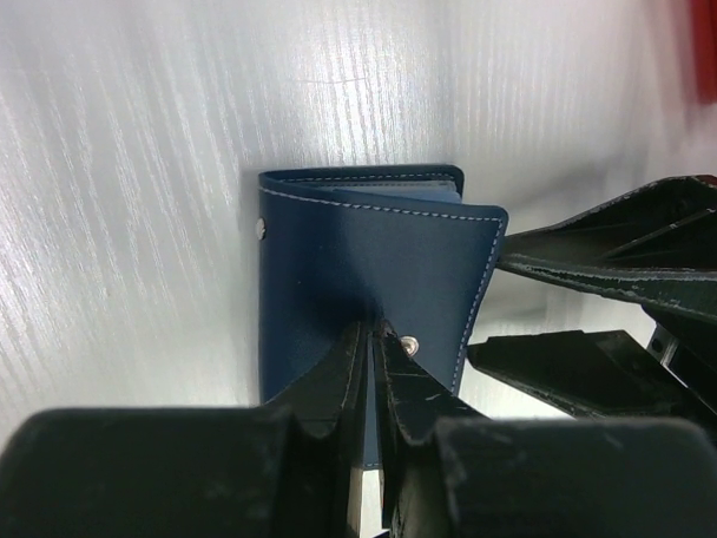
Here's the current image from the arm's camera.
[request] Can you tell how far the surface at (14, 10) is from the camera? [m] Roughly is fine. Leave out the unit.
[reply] 0.11
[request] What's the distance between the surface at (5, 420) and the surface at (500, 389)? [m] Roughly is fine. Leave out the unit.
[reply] 0.20
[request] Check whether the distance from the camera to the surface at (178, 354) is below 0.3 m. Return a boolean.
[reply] true
